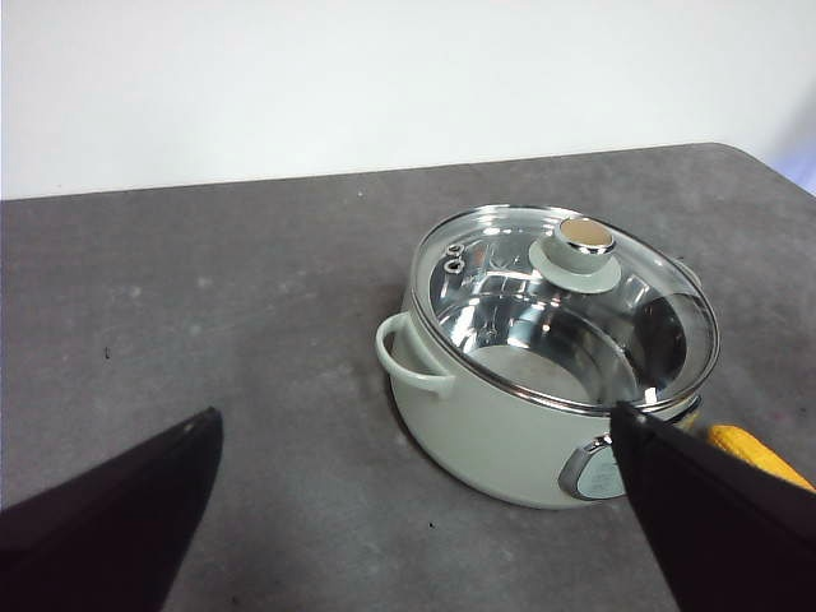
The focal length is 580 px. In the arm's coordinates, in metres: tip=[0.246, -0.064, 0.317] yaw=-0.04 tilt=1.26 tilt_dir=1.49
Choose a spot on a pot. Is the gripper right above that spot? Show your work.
Pot: at (509, 429)
Going straight down, the gripper lands: below the picture
Offset right in the picture ≈ 0.086 m
Offset up in the picture ≈ 0.168 m
Picture right, in the arm's axes = (cos(yaw), sin(yaw)) = (cos(-0.04), sin(-0.04)) = (0.999, -0.040)
Picture up, in the arm's axes = (-sin(yaw), cos(yaw)) = (0.040, 0.999)
Move = offset right × picture right + offset up × picture up = 0.086 × (0.999, -0.040) + 0.168 × (0.040, 0.999) = (0.093, 0.164) m
Goal = tip + move = (0.246, -0.064) + (0.093, 0.164) = (0.339, 0.100) m
Length of the move = √(0.093² + 0.164²) = 0.189 m
Lined up (within 0.02 m)? 0.189 ≥ 0.02, so no
